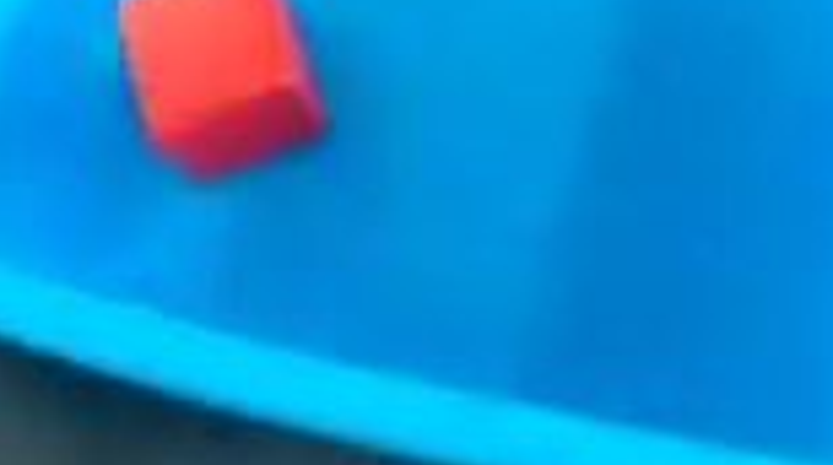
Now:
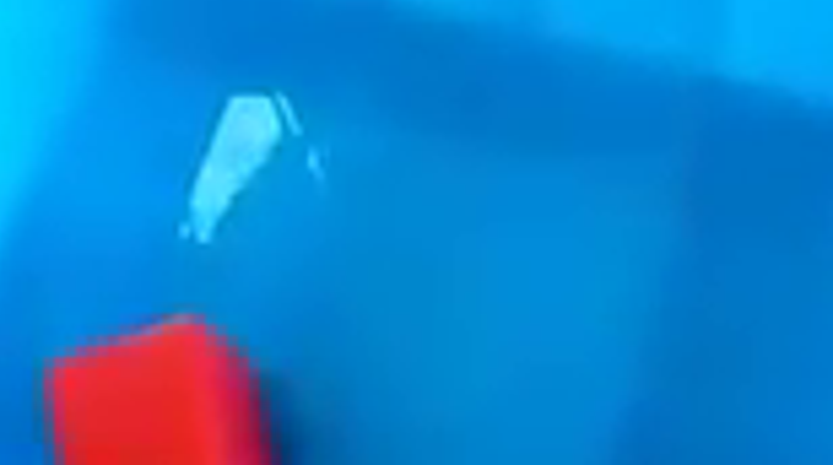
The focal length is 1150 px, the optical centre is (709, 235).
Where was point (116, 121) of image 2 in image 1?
out of view
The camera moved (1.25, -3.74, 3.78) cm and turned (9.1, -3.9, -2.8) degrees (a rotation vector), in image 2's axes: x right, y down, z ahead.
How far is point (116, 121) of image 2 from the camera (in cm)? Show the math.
Same point in image 1: out of view, so can't triangulate
Depth by eye ≈ 21.4 cm
